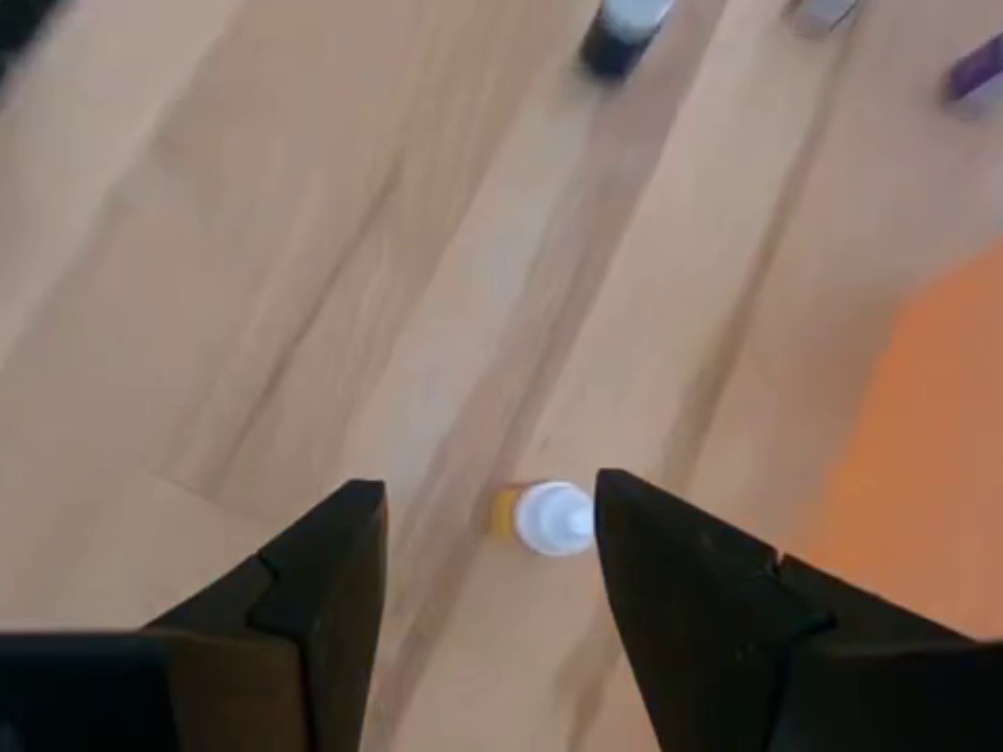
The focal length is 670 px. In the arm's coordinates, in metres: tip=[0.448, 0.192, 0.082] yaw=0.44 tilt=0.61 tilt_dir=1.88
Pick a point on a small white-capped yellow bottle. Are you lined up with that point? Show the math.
Small white-capped yellow bottle: pixel (546, 519)
Going straight down, the gripper lands at: (441, 514)
Offset right in the image ~ 0.018 m
Offset up in the image ~ -0.003 m
Image right, in the arm's axes = (cos(yaw), sin(yaw)) = (cos(0.44), sin(0.44)) = (0.905, 0.426)
Image up, in the arm's axes = (-sin(yaw), cos(yaw)) = (-0.426, 0.905)
Move = offset right * image right + offset up * image up = 0.018 * (0.905, 0.426) + (-0.003) * (-0.426, 0.905) = (0.018, 0.005) m
New position = tip + move = (0.448, 0.192) + (0.018, 0.005) = (0.466, 0.197) m
Distance to move = sqrt(0.018**2 + 0.005**2) = 0.019 m
Lined up (within 0.02 m)? 0.019 < 0.02, so yes
